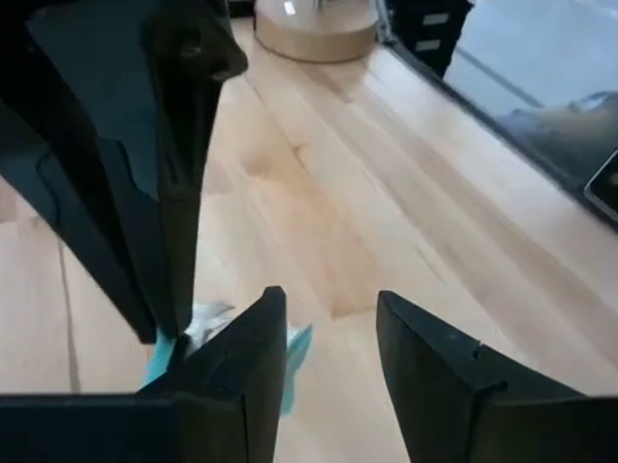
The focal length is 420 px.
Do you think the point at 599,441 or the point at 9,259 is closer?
the point at 599,441

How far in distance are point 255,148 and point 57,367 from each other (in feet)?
0.833

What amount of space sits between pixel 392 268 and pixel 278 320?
23.3cm

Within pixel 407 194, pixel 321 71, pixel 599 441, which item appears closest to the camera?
pixel 599 441

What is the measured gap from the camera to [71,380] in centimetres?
22.4

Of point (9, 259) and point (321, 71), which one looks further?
point (321, 71)

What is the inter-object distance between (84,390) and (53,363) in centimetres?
2.7

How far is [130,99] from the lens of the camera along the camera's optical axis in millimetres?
93

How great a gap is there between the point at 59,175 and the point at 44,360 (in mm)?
182

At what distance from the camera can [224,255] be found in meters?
0.305

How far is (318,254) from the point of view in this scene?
31.2cm

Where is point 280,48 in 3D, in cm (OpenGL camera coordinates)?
(-3.8, 23.7, -53.9)

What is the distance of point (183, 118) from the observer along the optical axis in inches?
4.16

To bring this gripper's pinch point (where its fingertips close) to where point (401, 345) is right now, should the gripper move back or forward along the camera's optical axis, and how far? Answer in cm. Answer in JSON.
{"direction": "back", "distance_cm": 2.2}

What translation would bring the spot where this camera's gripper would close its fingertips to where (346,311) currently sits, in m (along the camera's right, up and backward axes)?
(0.019, -0.034, -0.172)

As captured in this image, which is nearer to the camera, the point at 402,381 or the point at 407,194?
the point at 402,381

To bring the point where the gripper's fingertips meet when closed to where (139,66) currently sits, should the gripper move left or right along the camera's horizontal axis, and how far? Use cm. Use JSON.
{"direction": "left", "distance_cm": 4.4}

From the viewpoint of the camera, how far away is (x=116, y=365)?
234 mm

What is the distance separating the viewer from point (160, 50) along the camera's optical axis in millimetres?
95

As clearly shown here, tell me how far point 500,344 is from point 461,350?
23.7 centimetres

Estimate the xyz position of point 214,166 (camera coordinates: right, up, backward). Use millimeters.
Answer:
(-87, 59, -380)

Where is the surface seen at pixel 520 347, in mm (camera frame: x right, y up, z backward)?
(141, -78, -281)

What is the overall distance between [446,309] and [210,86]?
0.778ft

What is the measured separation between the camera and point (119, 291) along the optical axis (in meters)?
0.112

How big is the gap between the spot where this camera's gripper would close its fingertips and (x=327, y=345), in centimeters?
16.2

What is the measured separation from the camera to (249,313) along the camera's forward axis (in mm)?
90

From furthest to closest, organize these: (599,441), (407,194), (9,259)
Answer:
1. (407,194)
2. (9,259)
3. (599,441)
